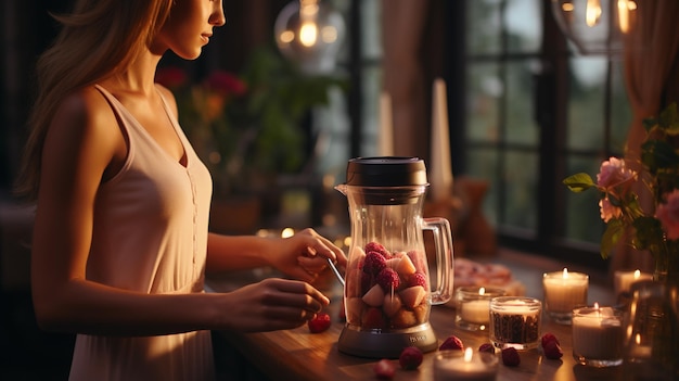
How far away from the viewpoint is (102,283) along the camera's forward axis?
1.66 meters

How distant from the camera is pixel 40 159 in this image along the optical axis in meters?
1.65

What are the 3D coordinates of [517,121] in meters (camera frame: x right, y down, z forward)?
(0.66, -0.26, 3.41)

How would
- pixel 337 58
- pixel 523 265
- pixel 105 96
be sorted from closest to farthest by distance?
pixel 105 96, pixel 523 265, pixel 337 58

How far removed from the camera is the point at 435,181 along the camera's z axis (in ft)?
10.3

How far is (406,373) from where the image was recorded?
5.14 ft

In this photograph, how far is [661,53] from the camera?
7.34ft

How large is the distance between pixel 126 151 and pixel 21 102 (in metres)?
4.62

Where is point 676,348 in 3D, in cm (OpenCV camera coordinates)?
(54, 25, 147)

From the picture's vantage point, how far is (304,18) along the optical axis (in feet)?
12.1

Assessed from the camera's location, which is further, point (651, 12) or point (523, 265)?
point (523, 265)

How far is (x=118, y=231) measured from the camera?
1.63m

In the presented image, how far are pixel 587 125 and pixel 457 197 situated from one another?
507 mm

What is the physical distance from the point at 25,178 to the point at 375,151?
295 centimetres

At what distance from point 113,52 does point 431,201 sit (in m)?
1.76

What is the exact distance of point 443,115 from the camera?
316 centimetres

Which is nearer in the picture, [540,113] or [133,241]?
[133,241]

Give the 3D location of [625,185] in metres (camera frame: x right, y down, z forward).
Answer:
(0.54, -0.01, 1.74)

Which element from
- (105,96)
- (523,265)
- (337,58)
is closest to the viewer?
(105,96)

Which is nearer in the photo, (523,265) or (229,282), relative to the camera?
(229,282)

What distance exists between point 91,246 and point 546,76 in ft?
6.40

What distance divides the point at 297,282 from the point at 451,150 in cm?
232

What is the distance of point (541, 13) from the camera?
10.4ft
